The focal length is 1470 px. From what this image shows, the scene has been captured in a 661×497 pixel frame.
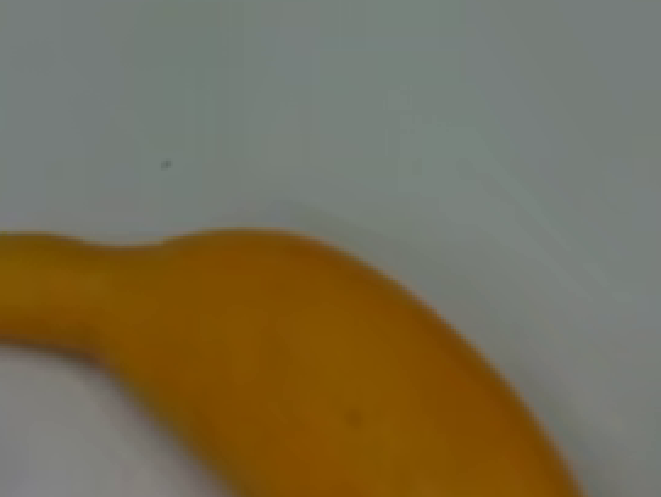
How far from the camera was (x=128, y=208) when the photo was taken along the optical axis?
223 millimetres

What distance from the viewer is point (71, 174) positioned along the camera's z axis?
8.81 inches

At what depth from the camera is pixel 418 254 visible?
0.736 feet

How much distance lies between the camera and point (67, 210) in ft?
0.727

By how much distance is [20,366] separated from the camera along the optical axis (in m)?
0.213

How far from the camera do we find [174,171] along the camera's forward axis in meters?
0.225

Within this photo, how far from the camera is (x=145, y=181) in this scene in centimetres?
22.5
